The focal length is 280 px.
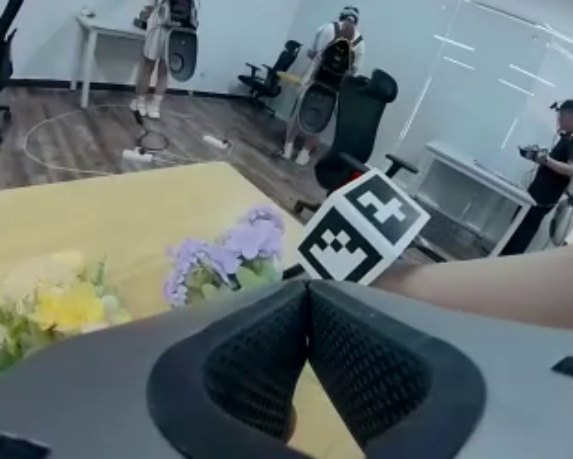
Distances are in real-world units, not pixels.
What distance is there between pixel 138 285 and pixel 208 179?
0.299 m

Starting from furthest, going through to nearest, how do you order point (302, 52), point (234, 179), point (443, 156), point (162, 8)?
1. point (302, 52)
2. point (443, 156)
3. point (162, 8)
4. point (234, 179)

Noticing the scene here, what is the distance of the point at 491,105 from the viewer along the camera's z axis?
8.616ft

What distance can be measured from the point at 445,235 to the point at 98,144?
11.245ft

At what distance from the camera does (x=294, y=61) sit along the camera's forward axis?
12.630 feet

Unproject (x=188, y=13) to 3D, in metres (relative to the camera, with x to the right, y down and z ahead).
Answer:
(-0.911, -1.805, 1.859)

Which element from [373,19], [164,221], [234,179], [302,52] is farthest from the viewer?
[302,52]

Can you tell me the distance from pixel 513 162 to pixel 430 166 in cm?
104.6

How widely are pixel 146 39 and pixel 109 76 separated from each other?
3.106ft

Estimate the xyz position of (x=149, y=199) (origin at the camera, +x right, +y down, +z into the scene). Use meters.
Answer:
(-0.249, -0.046, 0.484)

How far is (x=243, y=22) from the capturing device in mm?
3255

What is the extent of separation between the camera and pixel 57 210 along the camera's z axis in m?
0.379

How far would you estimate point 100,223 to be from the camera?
15.80 inches

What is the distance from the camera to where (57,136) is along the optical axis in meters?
1.738

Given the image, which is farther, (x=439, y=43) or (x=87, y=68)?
(x=439, y=43)

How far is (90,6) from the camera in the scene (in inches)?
76.17

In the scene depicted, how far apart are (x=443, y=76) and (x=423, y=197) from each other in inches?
63.97

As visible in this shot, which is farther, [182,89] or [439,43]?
[182,89]

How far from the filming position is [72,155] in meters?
1.670

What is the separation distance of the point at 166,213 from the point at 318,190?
7.526ft

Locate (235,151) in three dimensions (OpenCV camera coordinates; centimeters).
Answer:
(-51.9, -76.8, 270.4)

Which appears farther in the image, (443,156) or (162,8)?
(443,156)

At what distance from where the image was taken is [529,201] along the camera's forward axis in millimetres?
1929
